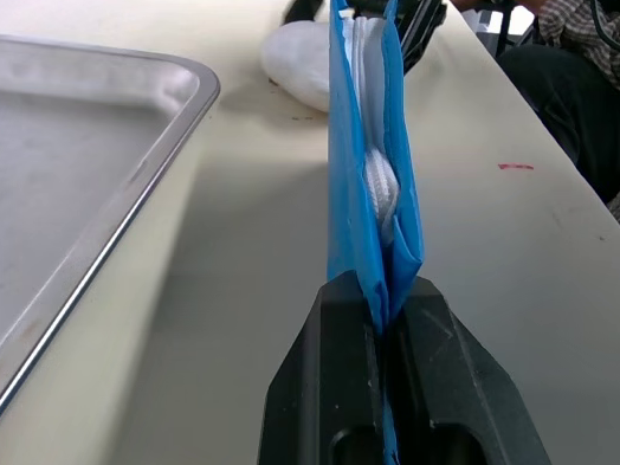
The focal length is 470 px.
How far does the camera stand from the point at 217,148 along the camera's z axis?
9.87 inches

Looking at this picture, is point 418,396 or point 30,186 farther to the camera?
point 30,186

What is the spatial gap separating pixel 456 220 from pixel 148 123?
177 millimetres

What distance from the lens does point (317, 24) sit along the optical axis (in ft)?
0.887

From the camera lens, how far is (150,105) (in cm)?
28.0

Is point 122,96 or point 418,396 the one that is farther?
point 122,96

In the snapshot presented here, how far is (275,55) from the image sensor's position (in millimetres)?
267

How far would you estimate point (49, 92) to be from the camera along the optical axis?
29.0 centimetres

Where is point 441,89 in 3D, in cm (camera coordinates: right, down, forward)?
(9.4, -10.1, 32.6)

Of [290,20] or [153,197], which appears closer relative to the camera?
[153,197]

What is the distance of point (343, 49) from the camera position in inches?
4.92

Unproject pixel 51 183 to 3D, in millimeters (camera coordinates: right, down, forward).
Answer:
(-121, -23, 221)

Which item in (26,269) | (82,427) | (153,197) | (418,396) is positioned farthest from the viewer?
(153,197)

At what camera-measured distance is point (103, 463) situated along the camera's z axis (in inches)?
4.97

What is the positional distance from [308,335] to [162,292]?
0.114 meters

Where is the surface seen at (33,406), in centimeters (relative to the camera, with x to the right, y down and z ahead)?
(-8.0, 5.1, 13.6)

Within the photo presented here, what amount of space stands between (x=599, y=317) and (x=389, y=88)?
0.431 ft

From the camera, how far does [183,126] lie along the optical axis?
0.237 m

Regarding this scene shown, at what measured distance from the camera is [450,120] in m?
0.293

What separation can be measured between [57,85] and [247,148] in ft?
0.443

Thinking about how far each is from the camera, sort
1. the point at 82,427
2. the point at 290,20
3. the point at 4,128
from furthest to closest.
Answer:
the point at 290,20, the point at 4,128, the point at 82,427

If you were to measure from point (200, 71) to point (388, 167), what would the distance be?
21.2 centimetres

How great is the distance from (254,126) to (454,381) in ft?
0.756
